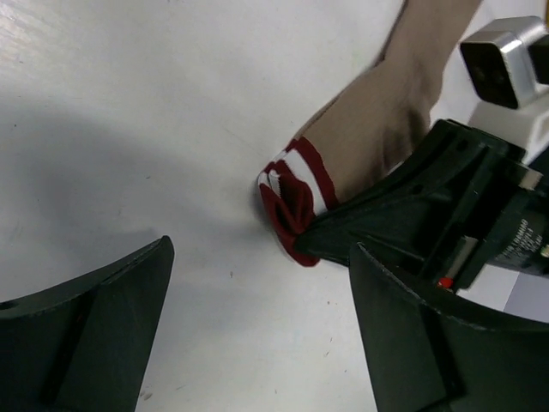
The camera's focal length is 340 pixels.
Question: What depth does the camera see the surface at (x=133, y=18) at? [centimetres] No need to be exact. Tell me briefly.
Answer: Looks like 14 cm.

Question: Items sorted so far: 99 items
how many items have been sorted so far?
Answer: 99 items

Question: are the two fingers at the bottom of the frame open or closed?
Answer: They're open, with a clear gap between them.

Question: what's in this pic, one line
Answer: A black gripper on the right is at the striped end of a brown sock on a pale surface, seen between two dark gripper fingers.

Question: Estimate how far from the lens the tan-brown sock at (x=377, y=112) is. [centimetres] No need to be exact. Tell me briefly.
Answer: About 24 cm from the camera.

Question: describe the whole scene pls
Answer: A wrist or gripper camera looks down at a scuffed, pale surface with a tan-brown sock on it. The sock has a dark red end with white stripes, and a black gripper from another device is touching it at the right. Two dark fingers of the camera's own gripper show along the bottom edge.

